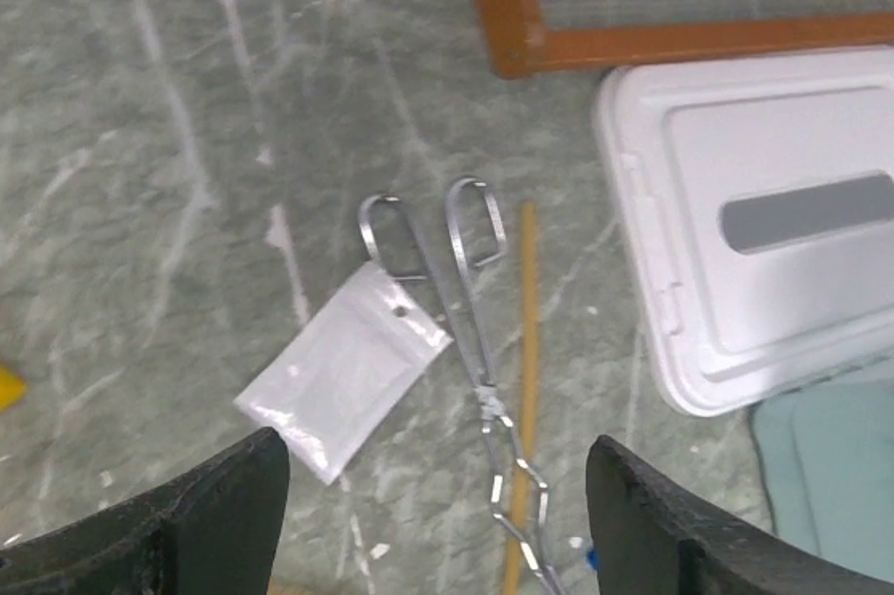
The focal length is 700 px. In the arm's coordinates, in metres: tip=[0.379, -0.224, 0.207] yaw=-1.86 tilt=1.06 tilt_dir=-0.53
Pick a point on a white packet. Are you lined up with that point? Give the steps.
White packet: pixel (353, 361)
Spot straight below the gripper: (290, 442)
Offset right in the picture ≈ 0.029 m
Offset up in the picture ≈ 0.040 m
Picture right, in the arm's axes = (cos(yaw), sin(yaw)) = (cos(-1.86), sin(-1.86)) = (-0.285, -0.958)
Picture up, in the arm's axes = (-sin(yaw), cos(yaw)) = (0.958, -0.285)
Move = offset right × picture right + offset up × picture up = 0.029 × (-0.285, -0.958) + 0.040 × (0.958, -0.285) = (0.030, -0.039) m
Goal = tip + move = (0.379, -0.224) + (0.030, -0.039) = (0.409, -0.263) m
Distance to move = √(0.030² + (-0.039)²) = 0.049 m
Lined up (within 0.02 m)? 0.049 ≥ 0.02, so no
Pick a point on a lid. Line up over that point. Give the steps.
Lid: pixel (769, 153)
Spot straight below the gripper: (290, 442)
Offset right in the picture ≈ 0.289 m
Offset up in the picture ≈ 0.186 m
Picture right, in the arm's axes = (cos(yaw), sin(yaw)) = (cos(-1.86), sin(-1.86)) = (-0.285, -0.958)
Picture up, in the arm's axes = (-sin(yaw), cos(yaw)) = (0.958, -0.285)
Move = offset right × picture right + offset up × picture up = 0.289 × (-0.285, -0.958) + 0.186 × (0.958, -0.285) = (0.096, -0.330) m
Goal = tip + move = (0.379, -0.224) + (0.096, -0.330) = (0.475, -0.554) m
Distance to move = √(0.096² + (-0.330)²) = 0.344 m
Lined up before the move (within 0.02 m)? 0.344 ≥ 0.02, so no
